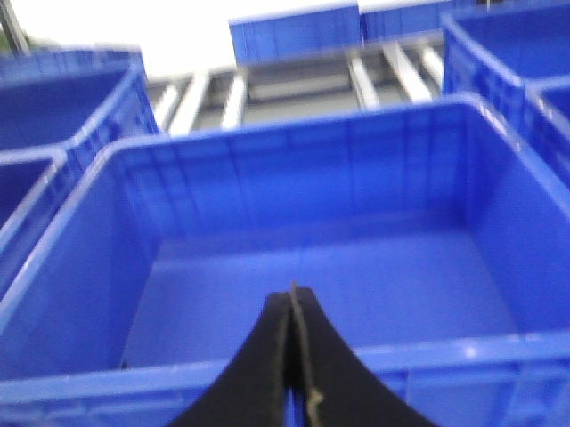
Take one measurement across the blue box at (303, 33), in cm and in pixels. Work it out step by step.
True span ≈ 41.6 cm
Opposite edges: (233, 44), (359, 25)
Span in the image = √((359 − 233)² + (44 − 25)²) = 127 px
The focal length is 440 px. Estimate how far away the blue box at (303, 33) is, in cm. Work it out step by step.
Depth = focal length × true span / span in the image = 440 × 41.6 / 127 = 144.1 cm
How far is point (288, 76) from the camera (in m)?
1.14
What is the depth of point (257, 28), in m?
1.44
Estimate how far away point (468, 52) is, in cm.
61.6
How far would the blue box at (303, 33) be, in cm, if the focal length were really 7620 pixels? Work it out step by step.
Depth = focal length × true span / span in the image = 7620 × 41.6 / 127 = 2496.0 cm
